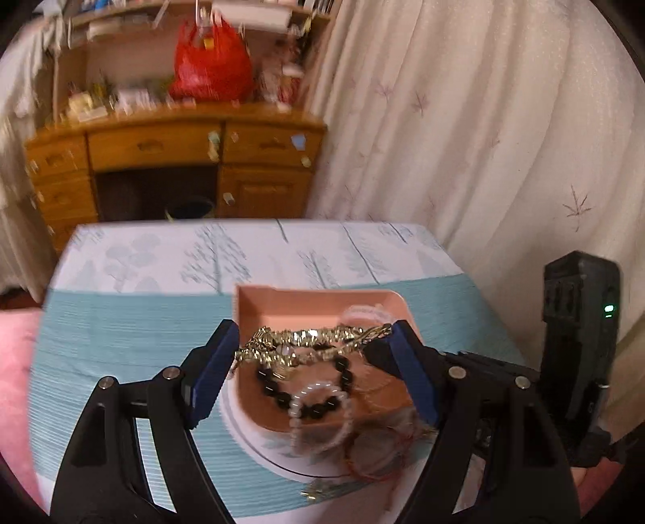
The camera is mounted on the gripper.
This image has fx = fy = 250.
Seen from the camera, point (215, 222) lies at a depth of 36.0 centimetres.
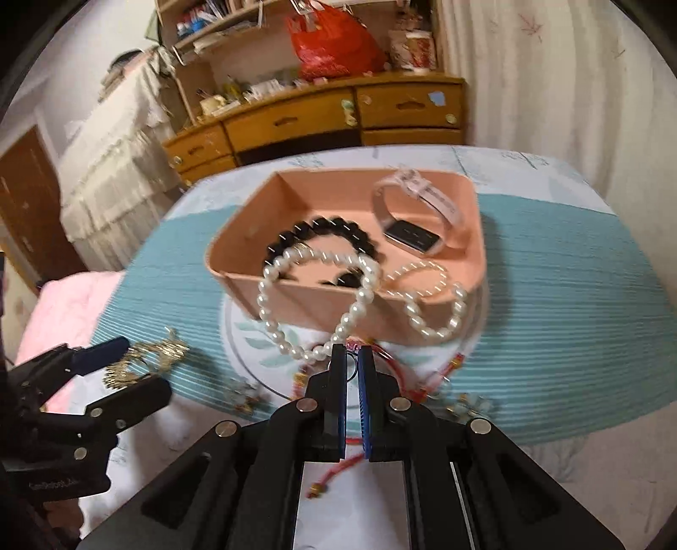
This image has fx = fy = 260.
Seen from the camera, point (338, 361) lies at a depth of 10.3 centimetres.
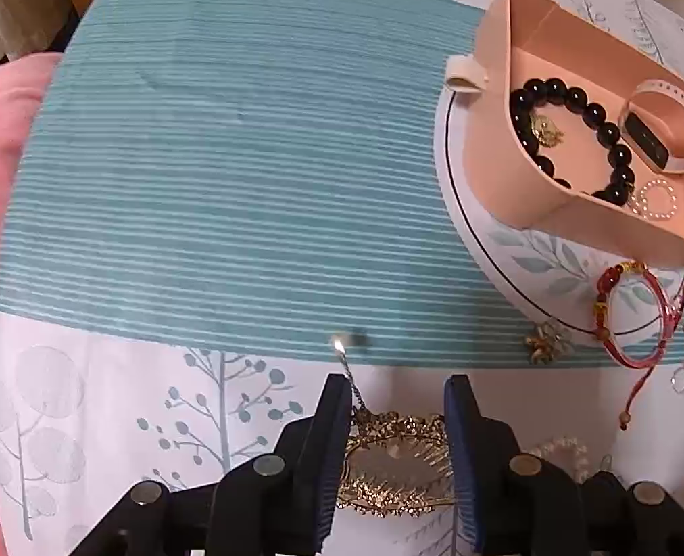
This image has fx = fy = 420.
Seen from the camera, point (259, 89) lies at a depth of 20.2 centimetres.
